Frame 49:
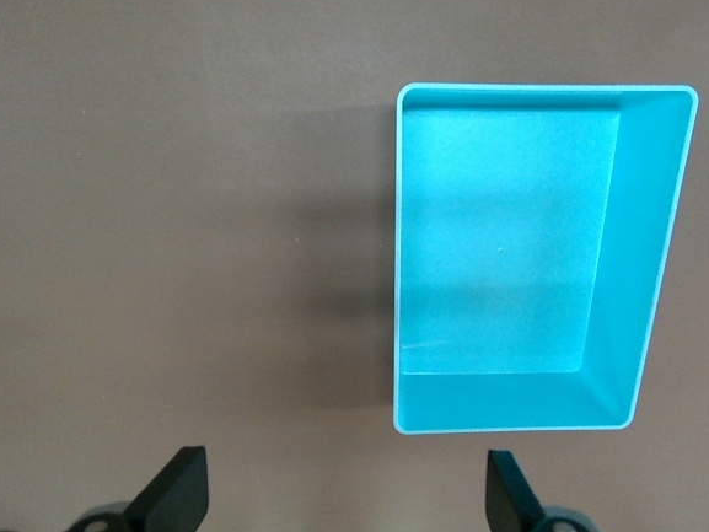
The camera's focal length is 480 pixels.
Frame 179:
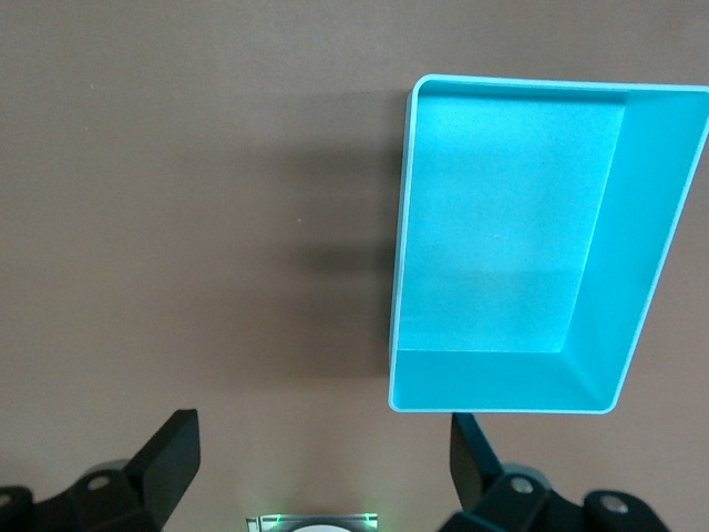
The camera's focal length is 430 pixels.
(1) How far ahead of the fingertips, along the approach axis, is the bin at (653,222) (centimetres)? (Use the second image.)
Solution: The bin at (653,222): 23.6 centimeters.
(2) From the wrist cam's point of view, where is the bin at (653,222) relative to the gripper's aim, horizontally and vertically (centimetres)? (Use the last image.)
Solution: Shift 28.7 centimeters to the right and 7.5 centimeters up.
